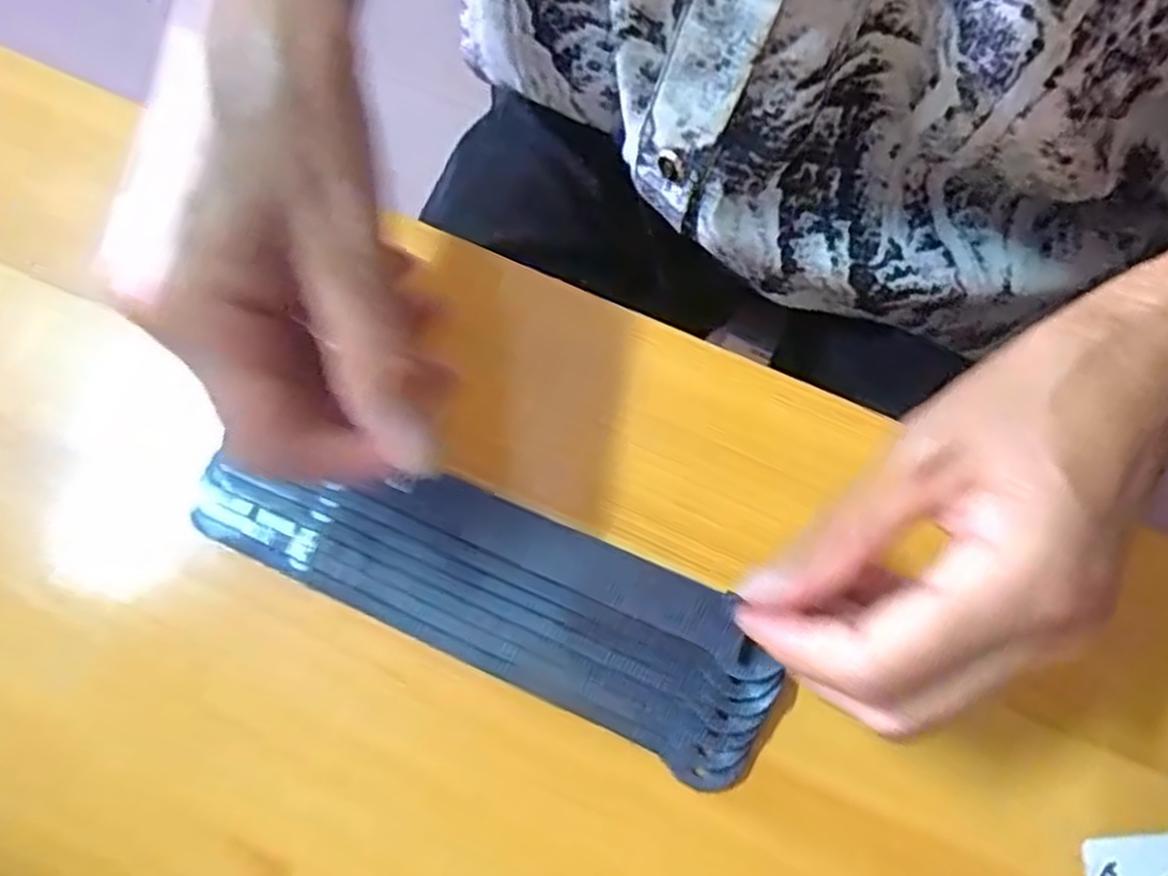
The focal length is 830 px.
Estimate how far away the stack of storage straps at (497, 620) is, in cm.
27.3
